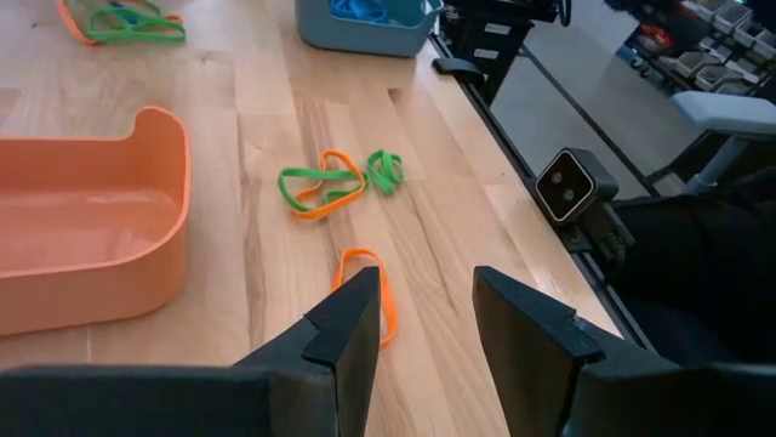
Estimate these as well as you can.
Input: If the goal is to get the orange basket at column 95, row 189 farther from the photo's vertical midline, should I tap its left or right side?
Output: Right.
Input: Imagine arms parked at each side of the frame. Which arm, left or right, would need to stretch less to reach the orange basket at column 95, row 189?
Output: Left.
